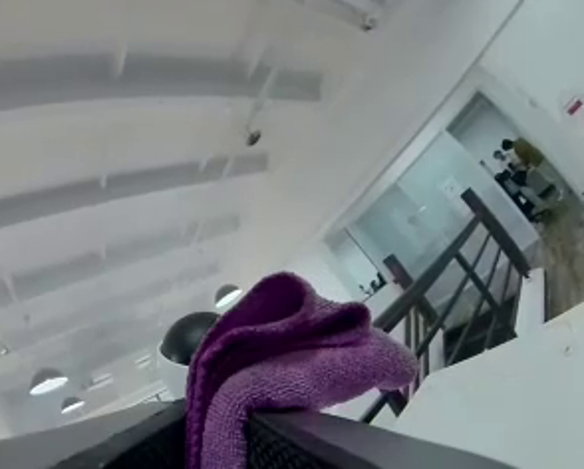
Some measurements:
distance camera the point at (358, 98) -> 172.7 in.
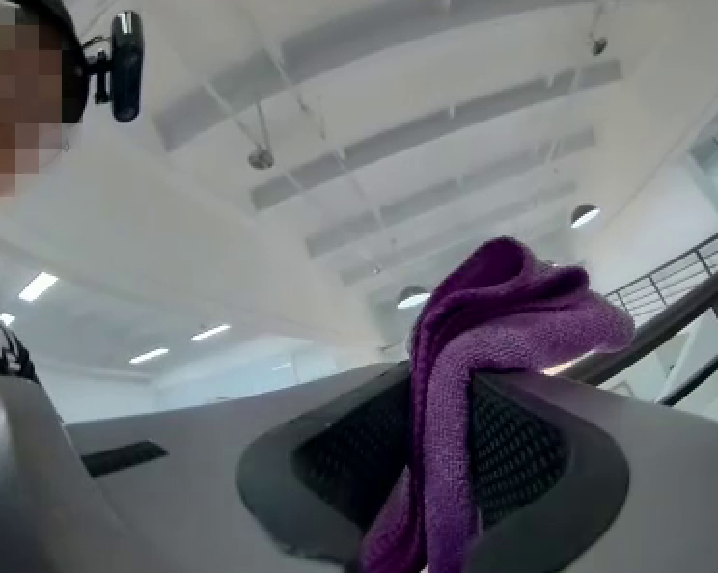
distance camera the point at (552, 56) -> 93.1 in.
